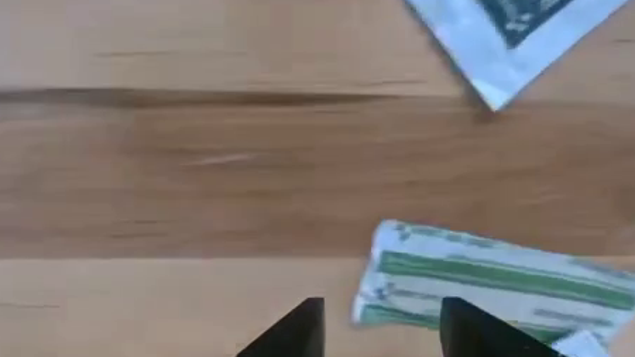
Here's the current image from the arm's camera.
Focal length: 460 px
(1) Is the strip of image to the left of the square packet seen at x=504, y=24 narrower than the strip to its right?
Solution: no
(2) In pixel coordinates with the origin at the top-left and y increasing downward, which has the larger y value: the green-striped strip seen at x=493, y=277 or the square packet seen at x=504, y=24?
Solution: the green-striped strip
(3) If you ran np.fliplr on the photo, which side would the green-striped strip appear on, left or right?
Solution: left
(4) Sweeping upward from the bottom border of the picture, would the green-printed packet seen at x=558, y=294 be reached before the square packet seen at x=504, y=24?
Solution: yes
